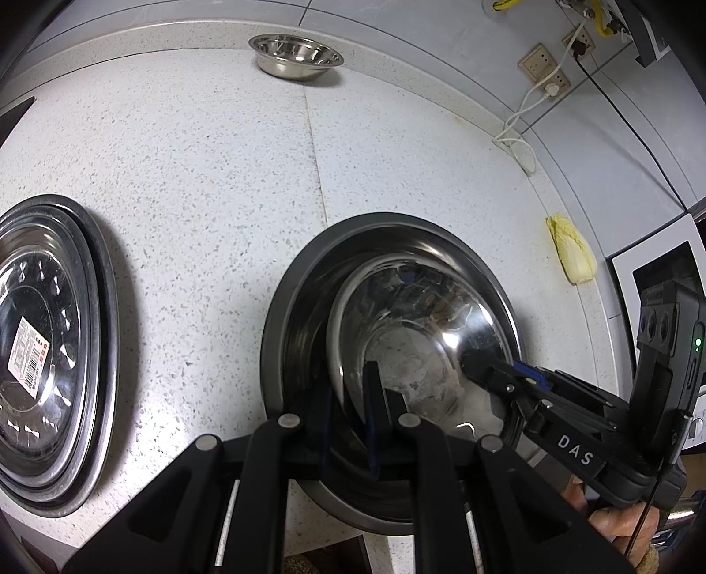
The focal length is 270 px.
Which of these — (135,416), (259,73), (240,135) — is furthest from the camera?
(259,73)

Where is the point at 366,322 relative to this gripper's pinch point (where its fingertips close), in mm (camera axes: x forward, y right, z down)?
(9, 9, -22)

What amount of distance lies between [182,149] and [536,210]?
1.997 feet

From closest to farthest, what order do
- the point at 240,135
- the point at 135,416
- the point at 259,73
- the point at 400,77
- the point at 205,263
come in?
the point at 135,416
the point at 205,263
the point at 240,135
the point at 259,73
the point at 400,77

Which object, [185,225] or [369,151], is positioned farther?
[369,151]

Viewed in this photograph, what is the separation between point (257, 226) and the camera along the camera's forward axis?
0.181 m

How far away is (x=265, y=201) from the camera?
191 millimetres

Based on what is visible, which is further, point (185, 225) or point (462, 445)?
point (185, 225)

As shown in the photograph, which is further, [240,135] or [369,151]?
[369,151]

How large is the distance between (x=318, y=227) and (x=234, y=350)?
11.0 centimetres

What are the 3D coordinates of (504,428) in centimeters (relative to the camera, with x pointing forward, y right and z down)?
(14.1, 10.0, 8.5)

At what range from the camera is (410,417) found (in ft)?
0.265

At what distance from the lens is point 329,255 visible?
5.08 inches

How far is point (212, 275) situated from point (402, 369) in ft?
0.426

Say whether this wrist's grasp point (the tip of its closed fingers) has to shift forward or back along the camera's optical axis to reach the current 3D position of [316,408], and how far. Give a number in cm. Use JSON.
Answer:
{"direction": "back", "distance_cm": 4.2}

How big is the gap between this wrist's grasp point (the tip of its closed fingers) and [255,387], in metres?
0.061

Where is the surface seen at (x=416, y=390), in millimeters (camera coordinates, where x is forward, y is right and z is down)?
(151, 39, 55)

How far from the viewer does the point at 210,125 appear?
19.2 centimetres

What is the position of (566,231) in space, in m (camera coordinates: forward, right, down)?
(0.412, 0.438, -0.134)

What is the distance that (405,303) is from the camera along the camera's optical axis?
0.153 metres

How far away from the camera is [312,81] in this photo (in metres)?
0.280

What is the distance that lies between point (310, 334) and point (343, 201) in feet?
0.462

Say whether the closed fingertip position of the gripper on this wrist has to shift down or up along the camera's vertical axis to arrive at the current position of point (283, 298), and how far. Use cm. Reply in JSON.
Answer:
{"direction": "up", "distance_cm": 3.4}

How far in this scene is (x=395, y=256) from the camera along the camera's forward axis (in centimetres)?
14.1

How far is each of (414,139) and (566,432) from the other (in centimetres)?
36.2

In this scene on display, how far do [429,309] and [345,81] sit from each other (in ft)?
1.218

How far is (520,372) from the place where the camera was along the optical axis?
0.138m
